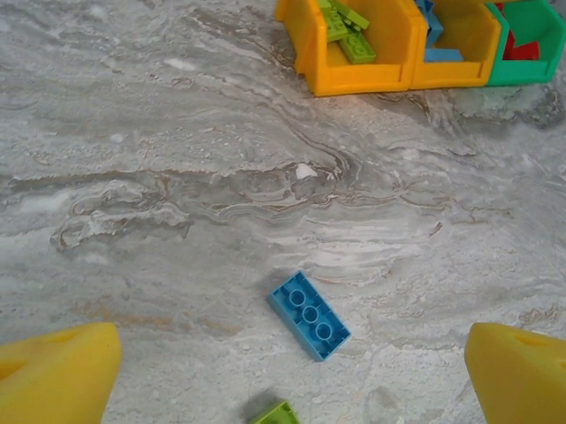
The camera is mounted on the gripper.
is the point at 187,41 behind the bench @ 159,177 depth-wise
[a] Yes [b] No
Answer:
[a] Yes
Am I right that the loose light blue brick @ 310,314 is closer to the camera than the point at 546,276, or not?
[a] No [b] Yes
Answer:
[b] Yes
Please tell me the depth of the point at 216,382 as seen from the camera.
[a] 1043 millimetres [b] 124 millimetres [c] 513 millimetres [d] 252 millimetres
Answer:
[d] 252 millimetres
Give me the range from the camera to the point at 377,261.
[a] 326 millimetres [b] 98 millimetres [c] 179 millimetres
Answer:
[a] 326 millimetres
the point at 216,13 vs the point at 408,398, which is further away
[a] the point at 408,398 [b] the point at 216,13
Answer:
[b] the point at 216,13
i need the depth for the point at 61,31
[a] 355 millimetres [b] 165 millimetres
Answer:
[a] 355 millimetres
